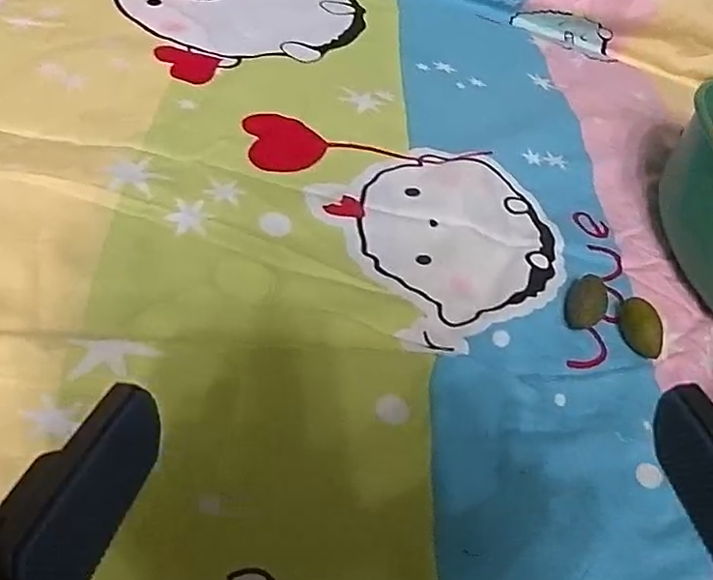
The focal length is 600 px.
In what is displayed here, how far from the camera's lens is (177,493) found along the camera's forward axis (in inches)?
6.42

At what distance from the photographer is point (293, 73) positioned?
304 mm

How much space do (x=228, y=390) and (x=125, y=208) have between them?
0.084m

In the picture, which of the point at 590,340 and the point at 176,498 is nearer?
the point at 176,498

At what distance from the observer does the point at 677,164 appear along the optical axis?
29.7cm

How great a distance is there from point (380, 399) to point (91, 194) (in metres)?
0.134

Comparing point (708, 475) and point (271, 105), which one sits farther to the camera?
point (271, 105)

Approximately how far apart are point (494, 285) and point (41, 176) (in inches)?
7.69

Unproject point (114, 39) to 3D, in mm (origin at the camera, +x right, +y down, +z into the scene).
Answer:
(-131, -128, 275)

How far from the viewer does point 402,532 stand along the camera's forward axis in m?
0.176

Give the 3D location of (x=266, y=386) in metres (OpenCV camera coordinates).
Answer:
(-0.030, 0.032, 0.193)

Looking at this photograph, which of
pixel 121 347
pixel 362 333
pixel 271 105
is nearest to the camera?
pixel 121 347

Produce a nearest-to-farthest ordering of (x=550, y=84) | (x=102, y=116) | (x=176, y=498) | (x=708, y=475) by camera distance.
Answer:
(x=708, y=475), (x=176, y=498), (x=102, y=116), (x=550, y=84)

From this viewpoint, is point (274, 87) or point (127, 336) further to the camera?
point (274, 87)

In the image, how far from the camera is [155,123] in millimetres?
248

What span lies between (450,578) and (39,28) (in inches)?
12.38

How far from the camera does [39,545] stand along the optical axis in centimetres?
7.0

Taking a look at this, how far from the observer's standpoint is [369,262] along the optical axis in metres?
0.240

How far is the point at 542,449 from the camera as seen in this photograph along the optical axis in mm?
207

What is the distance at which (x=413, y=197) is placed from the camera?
0.890 feet

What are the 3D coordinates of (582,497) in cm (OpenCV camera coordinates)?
(8.1, 7.9, 19.9)

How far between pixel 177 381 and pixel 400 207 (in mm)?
131

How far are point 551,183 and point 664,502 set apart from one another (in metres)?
0.184
